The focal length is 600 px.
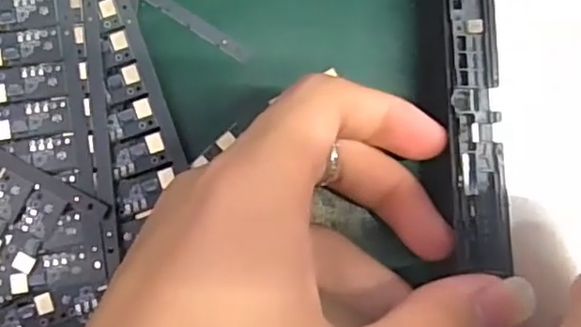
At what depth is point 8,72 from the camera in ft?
0.610

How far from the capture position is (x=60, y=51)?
0.188 m

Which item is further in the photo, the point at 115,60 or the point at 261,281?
the point at 115,60

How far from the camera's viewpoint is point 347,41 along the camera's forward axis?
0.213m

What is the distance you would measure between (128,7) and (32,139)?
55 millimetres

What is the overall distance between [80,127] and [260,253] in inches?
3.35

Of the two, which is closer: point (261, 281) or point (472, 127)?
point (261, 281)

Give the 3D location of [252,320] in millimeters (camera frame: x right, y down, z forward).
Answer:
(-9, 33, 132)

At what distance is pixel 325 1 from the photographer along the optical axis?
213mm

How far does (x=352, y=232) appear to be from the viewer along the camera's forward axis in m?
0.211

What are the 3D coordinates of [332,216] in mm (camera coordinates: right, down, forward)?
(13, 17, 210)

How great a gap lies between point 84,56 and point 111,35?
0.039ft

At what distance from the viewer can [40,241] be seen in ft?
0.601

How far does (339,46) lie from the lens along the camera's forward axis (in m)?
0.212

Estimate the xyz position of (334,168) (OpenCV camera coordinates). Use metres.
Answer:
(0.013, 0.001, 0.192)

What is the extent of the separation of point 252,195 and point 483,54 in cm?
9.3

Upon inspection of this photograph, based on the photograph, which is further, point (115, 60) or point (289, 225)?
point (115, 60)

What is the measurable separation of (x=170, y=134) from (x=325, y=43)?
0.063 metres

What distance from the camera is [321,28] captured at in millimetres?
212

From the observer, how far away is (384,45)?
0.213m

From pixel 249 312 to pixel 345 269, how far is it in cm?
6.6
